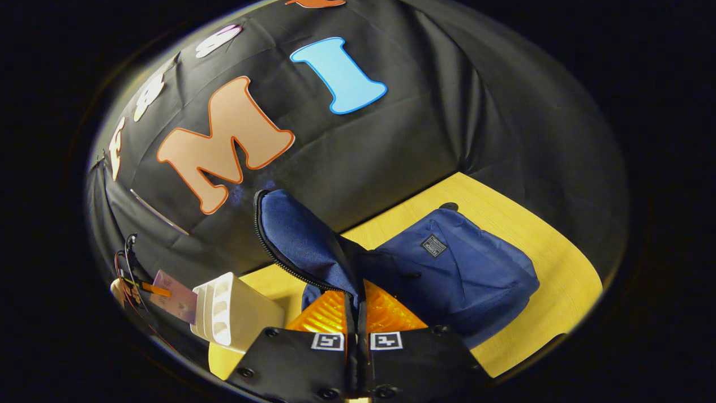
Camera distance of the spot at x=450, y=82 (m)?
The camera is 0.359 meters from the spot at x=450, y=82.

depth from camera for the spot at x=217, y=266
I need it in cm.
Roughly 51.8 centimeters.

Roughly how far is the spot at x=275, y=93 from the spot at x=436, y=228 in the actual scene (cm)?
I get 49.9 centimeters.

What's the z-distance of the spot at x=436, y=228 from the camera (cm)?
The depth is 34.0 centimeters.

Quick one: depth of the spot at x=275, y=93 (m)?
I'd say 0.322 meters.

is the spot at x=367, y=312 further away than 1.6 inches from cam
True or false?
True.

